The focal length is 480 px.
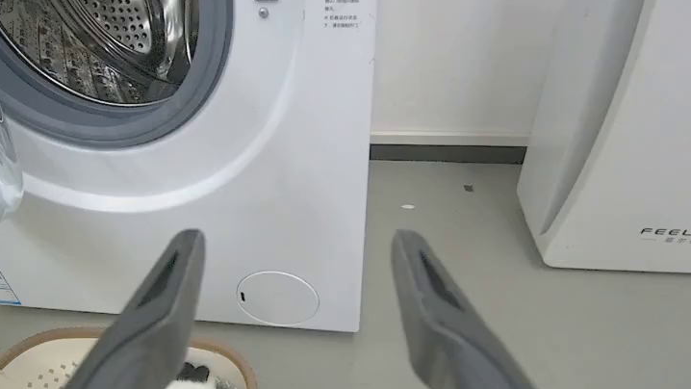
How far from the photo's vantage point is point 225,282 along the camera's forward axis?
618 millimetres

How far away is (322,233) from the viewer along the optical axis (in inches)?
22.07

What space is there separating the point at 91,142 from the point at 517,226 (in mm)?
734

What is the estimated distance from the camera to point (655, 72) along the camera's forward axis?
0.591m

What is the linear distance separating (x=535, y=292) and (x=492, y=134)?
381mm

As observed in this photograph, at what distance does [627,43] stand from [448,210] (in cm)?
42.4

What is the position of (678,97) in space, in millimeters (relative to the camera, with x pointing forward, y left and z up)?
(608, -394, 115)

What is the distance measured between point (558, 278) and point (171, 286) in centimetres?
81.9

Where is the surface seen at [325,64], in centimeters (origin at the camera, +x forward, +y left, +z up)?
(44.0, 1.9, 11.9)

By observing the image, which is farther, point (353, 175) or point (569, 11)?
point (569, 11)

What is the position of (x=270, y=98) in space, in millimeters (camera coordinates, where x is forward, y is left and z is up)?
(481, 76, 98)

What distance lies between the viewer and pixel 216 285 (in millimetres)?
621

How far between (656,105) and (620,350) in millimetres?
333

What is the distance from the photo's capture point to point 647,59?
58.4 cm

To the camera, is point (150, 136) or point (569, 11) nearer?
point (150, 136)

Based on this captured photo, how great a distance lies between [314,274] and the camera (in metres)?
0.601

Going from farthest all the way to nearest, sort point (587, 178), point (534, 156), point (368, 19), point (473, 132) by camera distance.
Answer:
point (473, 132)
point (534, 156)
point (587, 178)
point (368, 19)

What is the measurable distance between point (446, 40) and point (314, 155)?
0.544m

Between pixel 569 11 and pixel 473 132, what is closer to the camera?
pixel 569 11

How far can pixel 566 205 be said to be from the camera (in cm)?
74.3

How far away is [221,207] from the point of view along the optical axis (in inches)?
21.39

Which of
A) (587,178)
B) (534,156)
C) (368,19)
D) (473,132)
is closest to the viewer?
(368,19)

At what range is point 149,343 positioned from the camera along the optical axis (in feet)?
0.253
